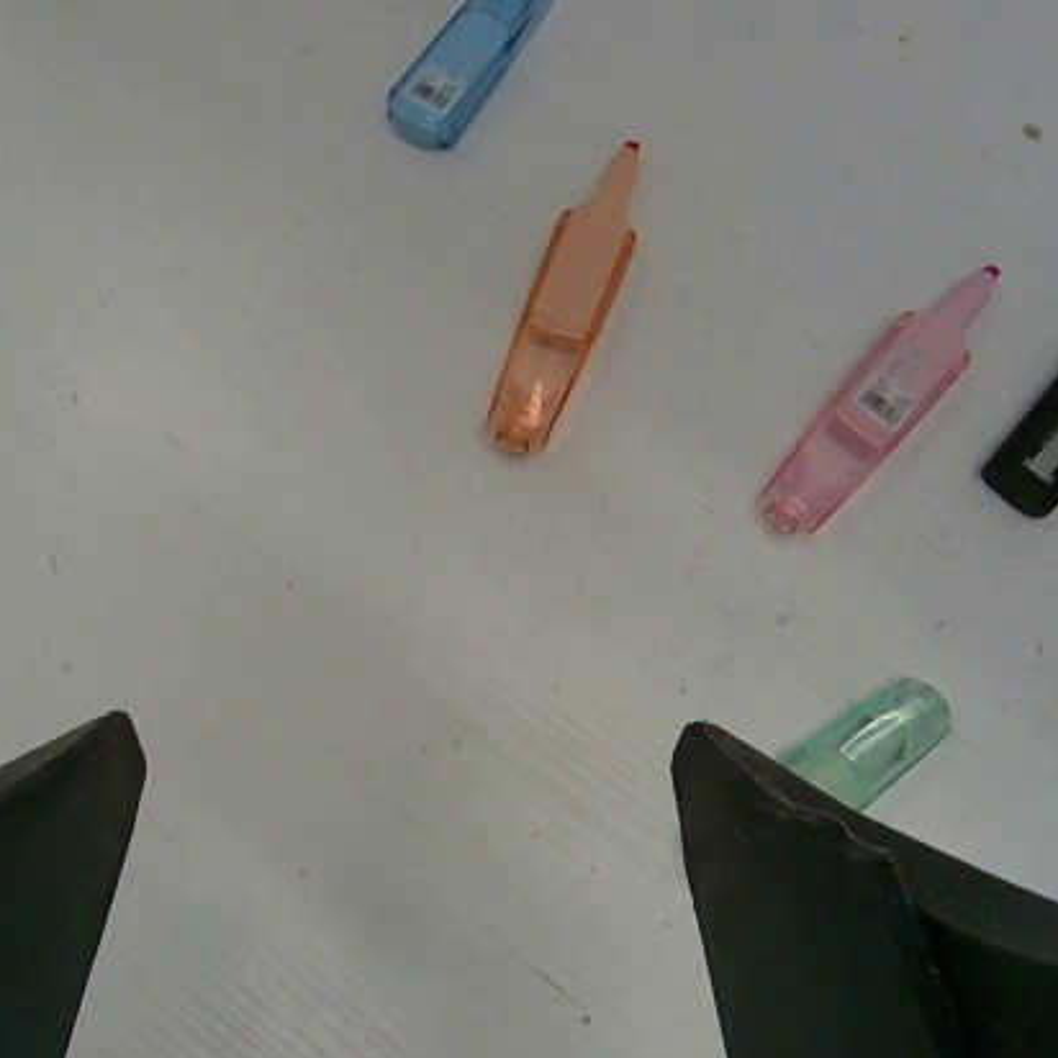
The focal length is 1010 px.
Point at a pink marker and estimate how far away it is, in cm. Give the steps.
Pixel: (918, 358)
Endpoints: (853, 370), (916, 423)
Size in the image = √((916 - 853)² + (423 - 370)²) = 82 px
Actual size ≈ 2.5 cm
Depth = focal length × actual size / size in the image = 1010 × 2.5 / 82 = 30.8 cm
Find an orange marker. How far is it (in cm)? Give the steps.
Pixel: (591, 245)
Endpoints: (534, 281), (609, 310)
Size in the image = √((609 - 534)² + (310 - 281)²) = 80 px
Actual size ≈ 2.5 cm
Depth = focal length × actual size / size in the image = 1010 × 2.5 / 80 = 31.6 cm
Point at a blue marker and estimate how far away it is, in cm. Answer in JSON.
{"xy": [437, 96], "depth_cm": 33.2}
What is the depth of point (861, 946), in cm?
8.5
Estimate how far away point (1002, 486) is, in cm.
30.8
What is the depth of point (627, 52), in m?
0.351
